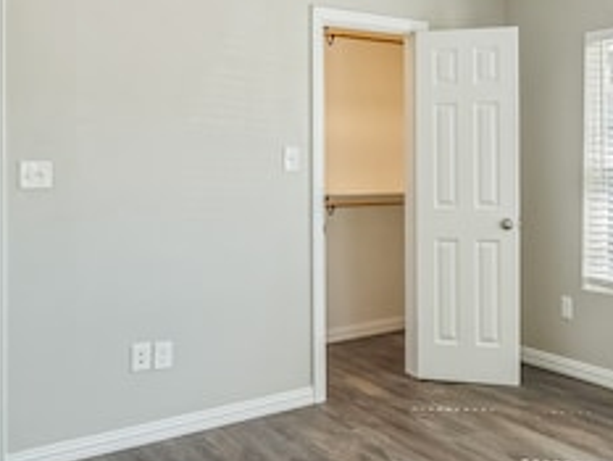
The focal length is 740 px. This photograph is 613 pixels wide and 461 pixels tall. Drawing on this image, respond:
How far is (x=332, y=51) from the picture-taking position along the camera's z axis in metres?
5.55

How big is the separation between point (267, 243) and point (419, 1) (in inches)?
67.0

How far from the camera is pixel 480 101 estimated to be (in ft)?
13.8

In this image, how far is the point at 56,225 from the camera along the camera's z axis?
142 inches

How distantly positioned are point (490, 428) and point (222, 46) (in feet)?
7.57

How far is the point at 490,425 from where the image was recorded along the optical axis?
365cm

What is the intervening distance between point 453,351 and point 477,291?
39 cm

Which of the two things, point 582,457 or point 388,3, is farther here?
point 388,3

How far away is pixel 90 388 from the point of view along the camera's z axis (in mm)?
3727

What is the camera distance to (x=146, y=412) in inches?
151

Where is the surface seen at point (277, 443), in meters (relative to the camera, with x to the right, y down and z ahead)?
(-0.09, 0.98, 3.66)

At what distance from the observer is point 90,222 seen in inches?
144

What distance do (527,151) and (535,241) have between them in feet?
1.89

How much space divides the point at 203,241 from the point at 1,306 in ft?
2.84

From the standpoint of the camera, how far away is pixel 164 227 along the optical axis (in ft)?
12.5

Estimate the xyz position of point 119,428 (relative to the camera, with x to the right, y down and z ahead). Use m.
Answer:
(-0.78, 0.88, 3.79)

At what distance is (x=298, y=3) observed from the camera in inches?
157

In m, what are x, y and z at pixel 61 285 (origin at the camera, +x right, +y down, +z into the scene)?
(-1.00, 0.22, 3.64)

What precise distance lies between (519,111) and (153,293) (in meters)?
2.32
